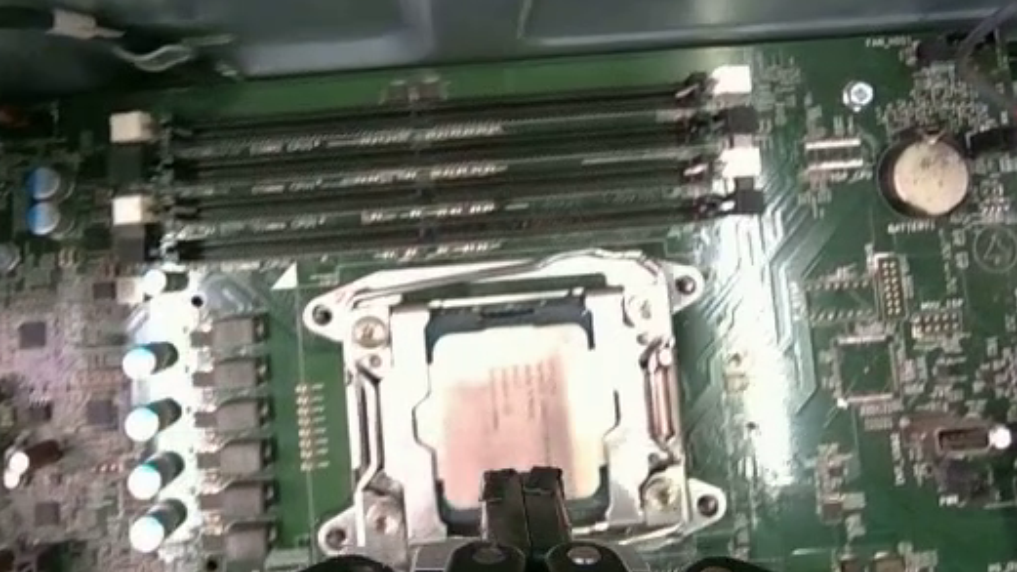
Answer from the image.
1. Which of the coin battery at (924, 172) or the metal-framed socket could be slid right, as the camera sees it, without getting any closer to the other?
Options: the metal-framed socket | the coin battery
the coin battery
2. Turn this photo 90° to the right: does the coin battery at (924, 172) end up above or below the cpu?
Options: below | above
below
